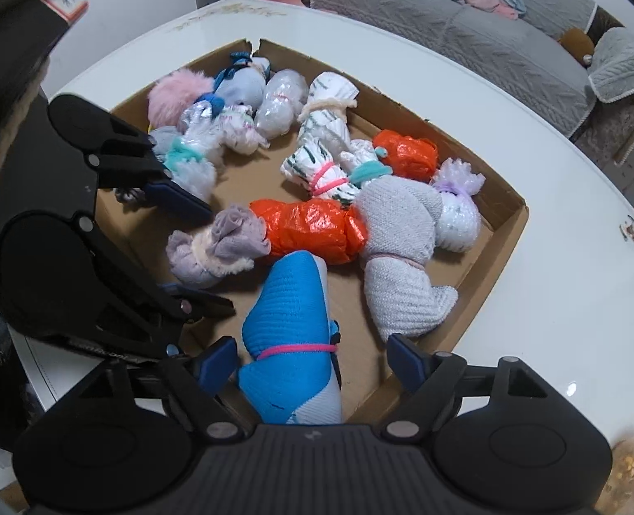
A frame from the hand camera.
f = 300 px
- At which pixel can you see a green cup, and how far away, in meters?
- I don't see any green cup in this image.
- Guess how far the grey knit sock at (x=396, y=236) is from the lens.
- 0.152 meters
